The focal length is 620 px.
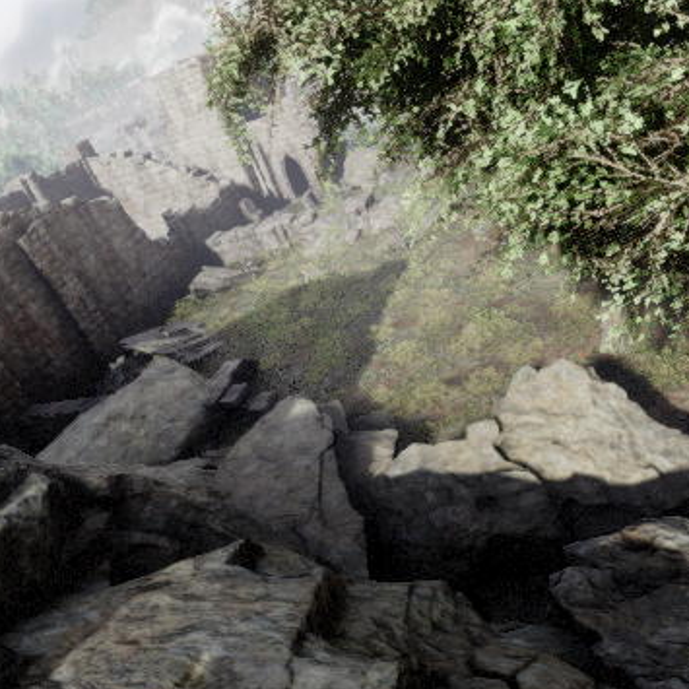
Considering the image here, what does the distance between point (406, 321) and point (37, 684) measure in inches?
620

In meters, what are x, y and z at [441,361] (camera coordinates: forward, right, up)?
(16.48, 2.54, -0.50)

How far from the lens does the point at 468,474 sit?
1001cm

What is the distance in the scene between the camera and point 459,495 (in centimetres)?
978

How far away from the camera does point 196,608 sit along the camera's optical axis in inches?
197

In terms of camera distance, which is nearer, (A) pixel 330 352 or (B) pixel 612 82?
(B) pixel 612 82

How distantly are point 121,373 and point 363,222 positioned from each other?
12409 millimetres

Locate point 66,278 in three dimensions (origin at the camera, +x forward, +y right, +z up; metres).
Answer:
(25.85, -11.61, 2.69)

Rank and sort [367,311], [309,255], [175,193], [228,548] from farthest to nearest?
[175,193] → [309,255] → [367,311] → [228,548]

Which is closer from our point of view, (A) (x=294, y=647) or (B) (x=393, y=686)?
(B) (x=393, y=686)

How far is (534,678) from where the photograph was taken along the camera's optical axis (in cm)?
401

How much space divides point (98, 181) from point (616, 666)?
137 ft

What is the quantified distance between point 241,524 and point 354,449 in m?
4.25

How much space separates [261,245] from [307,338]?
494 inches

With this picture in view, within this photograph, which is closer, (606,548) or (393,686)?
(393,686)

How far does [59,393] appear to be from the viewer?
25.3m

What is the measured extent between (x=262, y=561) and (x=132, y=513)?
332 centimetres

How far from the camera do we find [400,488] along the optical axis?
10.5 metres

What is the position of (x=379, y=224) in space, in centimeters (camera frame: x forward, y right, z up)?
(2812, 151, 527)

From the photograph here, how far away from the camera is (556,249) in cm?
1889

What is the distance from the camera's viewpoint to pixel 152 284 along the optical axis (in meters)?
30.7

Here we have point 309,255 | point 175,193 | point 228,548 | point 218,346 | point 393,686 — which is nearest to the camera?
point 393,686

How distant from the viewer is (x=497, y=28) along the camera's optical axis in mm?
5761
